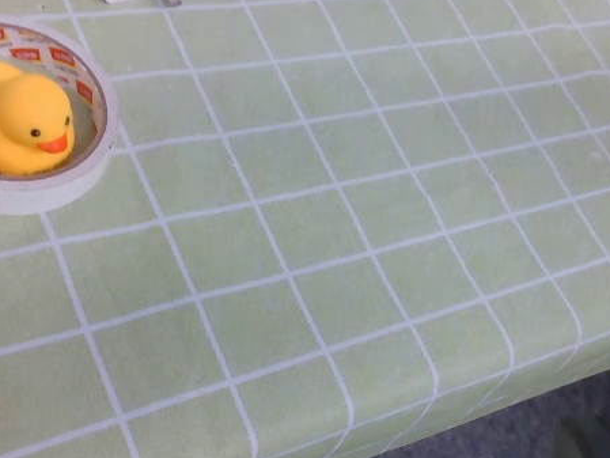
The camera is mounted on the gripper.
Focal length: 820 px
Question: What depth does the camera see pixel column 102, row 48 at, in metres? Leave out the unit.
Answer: 0.400

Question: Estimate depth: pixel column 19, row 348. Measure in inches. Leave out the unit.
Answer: 12.2

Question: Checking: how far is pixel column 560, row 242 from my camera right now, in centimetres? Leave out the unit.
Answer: 44.8

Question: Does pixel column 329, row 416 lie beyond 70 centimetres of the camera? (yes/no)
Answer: no

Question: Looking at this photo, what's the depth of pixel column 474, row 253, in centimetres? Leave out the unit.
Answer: 42.1

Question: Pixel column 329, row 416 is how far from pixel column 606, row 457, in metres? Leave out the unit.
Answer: 0.257

